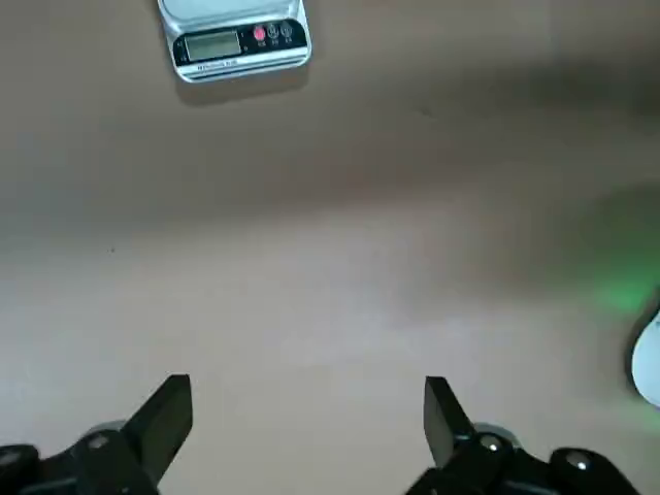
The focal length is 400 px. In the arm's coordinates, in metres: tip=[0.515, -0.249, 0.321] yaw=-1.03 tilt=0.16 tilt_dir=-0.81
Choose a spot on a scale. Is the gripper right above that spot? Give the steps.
Scale: pixel (234, 35)
Where the gripper would land: (288, 271)
Offset right in the image ≈ -0.054 m
Offset up in the image ≈ 0.256 m
Image right, in the arm's axes = (cos(yaw), sin(yaw)) = (cos(-1.03), sin(-1.03)) = (0.515, -0.857)
Image up, in the arm's axes = (-sin(yaw), cos(yaw)) = (0.857, 0.515)
Move = offset right × image right + offset up × image up = -0.054 × (0.515, -0.857) + 0.256 × (0.857, 0.515) = (0.192, 0.178) m
Goal = tip + move = (0.515, -0.249) + (0.192, 0.178) = (0.707, -0.071) m
Distance to move = √(0.192² + 0.178²) = 0.262 m
Lined up (within 0.02 m)? 0.262 ≥ 0.02, so no
